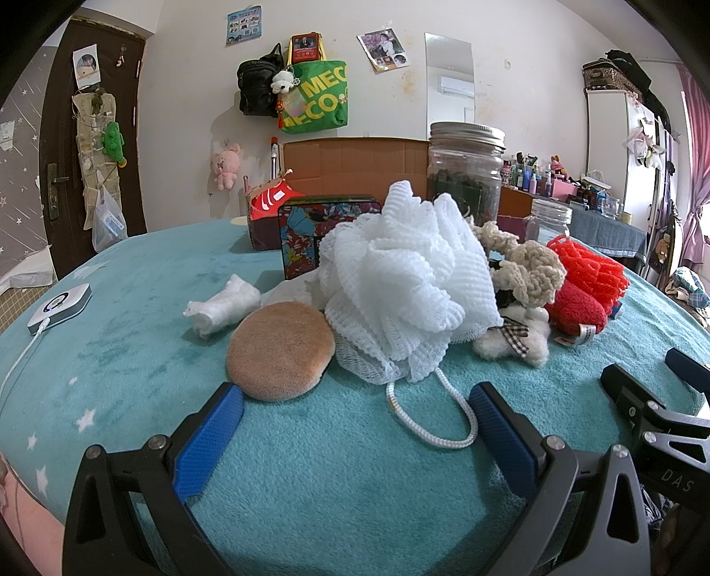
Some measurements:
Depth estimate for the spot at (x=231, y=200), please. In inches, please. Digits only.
52.4
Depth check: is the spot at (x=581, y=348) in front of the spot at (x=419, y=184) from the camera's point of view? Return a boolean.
True
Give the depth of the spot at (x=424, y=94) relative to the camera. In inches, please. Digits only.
43.3
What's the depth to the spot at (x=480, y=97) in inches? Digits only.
43.0
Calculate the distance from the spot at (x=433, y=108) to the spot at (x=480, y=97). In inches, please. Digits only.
12.9
